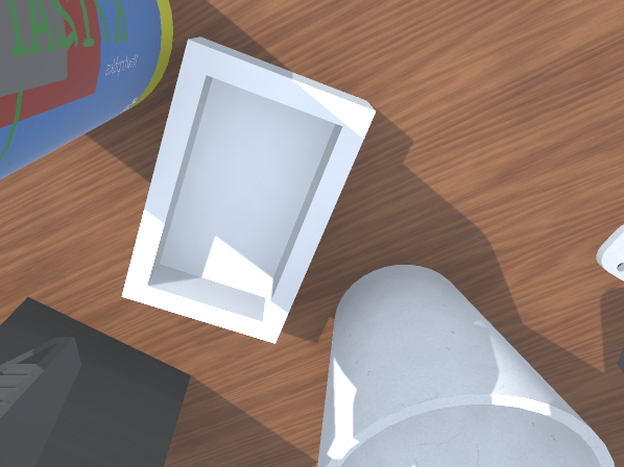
1. how much do we translate the arm in the plane at right angles to the fingers to target the block
In centimeters, please.
left 8.1 / down 6.9
2. What is the depth gap between the gripper fingertips and the tray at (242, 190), along the approach direction only? In centimeters, please. Just the number.
8.7
3. In the gripper frame, what's the up/down move from the current aim to the cup? In centimeters, please.
down 1.9
4. gripper to the cup: go left or go right?
right
5. What translation, sideways and vertical only, points the jaws at the tray? In centimeters, please.
left 3.0 / up 0.2
